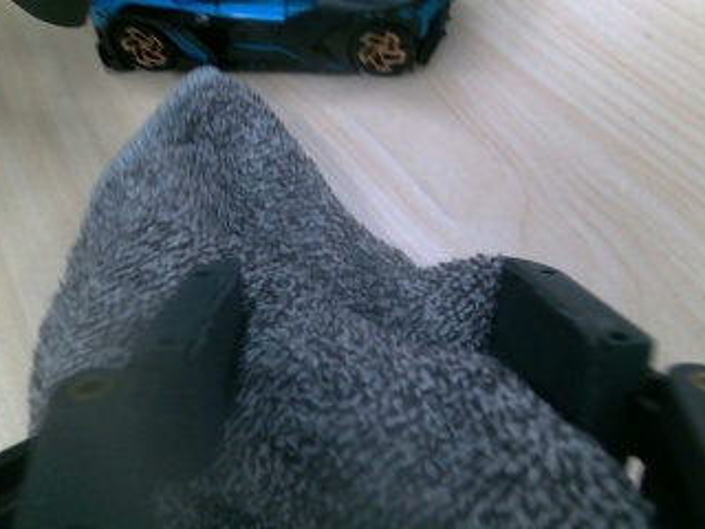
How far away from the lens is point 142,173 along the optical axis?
0.451 ft

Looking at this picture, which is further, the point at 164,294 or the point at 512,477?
the point at 164,294

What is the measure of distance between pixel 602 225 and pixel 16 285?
18.0 cm

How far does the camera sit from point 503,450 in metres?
0.070

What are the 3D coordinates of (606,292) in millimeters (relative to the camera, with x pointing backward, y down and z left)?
(-133, 8, -69)

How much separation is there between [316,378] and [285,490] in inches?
0.71

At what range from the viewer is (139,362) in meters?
0.066

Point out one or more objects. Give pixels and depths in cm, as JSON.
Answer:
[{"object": "car", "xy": [272, 23], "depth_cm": 16.1}, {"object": "sock", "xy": [228, 188], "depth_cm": 13.6}]

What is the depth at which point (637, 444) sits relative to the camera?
72mm

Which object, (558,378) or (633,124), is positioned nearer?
(558,378)

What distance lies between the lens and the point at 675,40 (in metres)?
0.173

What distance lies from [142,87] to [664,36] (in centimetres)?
19.3

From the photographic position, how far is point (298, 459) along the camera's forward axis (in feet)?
0.247

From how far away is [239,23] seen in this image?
0.162 m

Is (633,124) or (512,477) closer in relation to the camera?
(512,477)

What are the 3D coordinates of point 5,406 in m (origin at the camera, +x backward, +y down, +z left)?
(-0.128, 0.040, 0.097)

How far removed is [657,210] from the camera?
144 mm

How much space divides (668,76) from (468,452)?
160 mm
